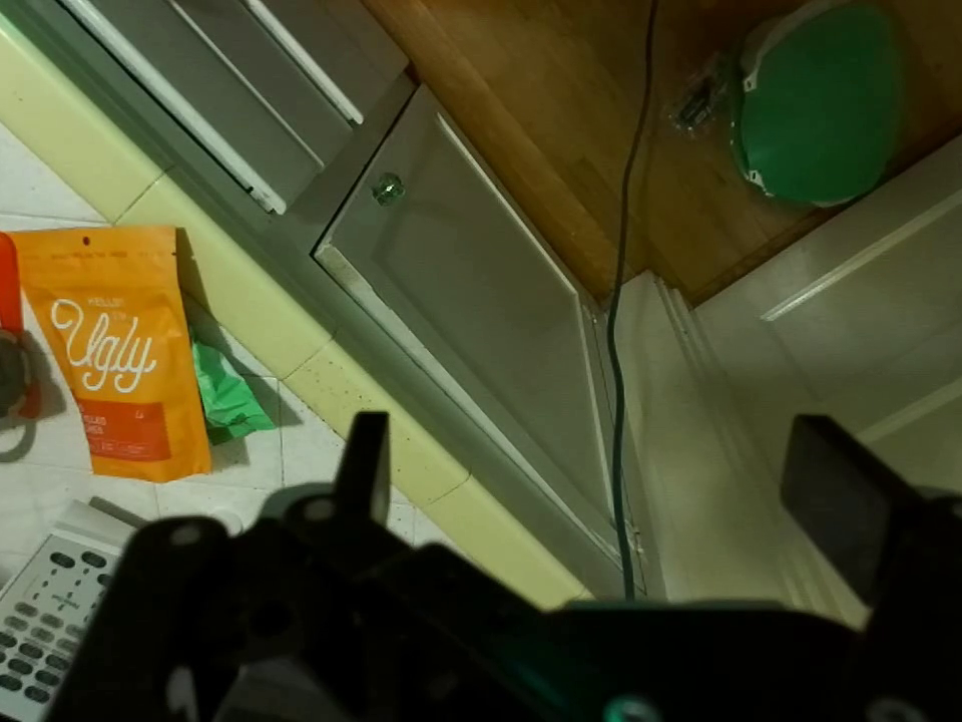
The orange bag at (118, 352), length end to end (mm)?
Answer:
177 millimetres
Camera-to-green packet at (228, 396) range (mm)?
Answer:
506 millimetres
